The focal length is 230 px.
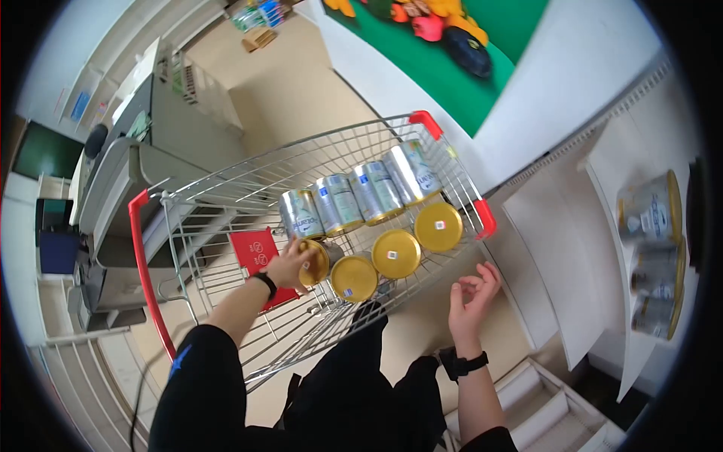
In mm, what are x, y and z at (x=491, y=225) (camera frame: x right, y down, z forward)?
(325, 25, 470)

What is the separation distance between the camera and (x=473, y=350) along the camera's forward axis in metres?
0.303

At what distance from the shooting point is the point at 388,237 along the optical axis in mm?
569

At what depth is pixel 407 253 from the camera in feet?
1.849

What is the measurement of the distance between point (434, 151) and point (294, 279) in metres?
0.501

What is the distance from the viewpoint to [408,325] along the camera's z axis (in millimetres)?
998

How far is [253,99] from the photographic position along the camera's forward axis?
1.547m

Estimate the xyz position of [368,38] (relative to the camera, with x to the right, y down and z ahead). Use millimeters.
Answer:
(61, -644, 667)

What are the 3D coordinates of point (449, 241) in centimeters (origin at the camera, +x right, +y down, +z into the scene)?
(25.0, 7.0, 55.3)

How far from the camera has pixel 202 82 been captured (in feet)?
3.680

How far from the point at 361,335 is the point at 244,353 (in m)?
0.358

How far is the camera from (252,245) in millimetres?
595

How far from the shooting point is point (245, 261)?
54.7 cm

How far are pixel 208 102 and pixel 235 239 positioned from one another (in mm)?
1104

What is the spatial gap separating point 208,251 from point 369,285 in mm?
1025

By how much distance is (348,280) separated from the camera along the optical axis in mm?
590
